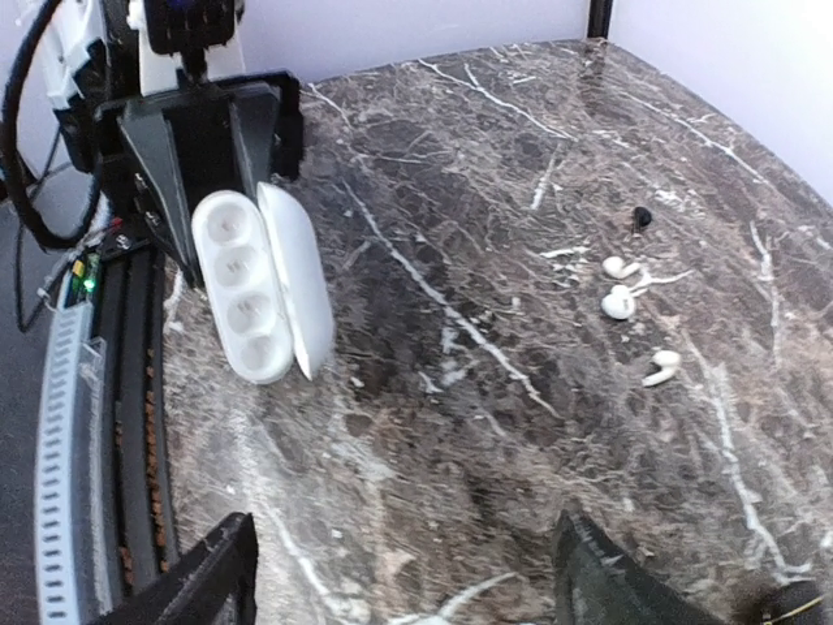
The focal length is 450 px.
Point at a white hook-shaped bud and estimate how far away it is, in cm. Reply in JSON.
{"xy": [667, 358], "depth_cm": 25.8}
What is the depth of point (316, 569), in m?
0.21
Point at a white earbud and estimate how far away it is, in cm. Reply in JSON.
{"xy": [614, 267], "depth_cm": 30.4}
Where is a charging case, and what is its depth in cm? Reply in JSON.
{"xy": [258, 257], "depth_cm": 13.4}
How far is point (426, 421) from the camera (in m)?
0.26
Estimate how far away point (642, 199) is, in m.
0.36
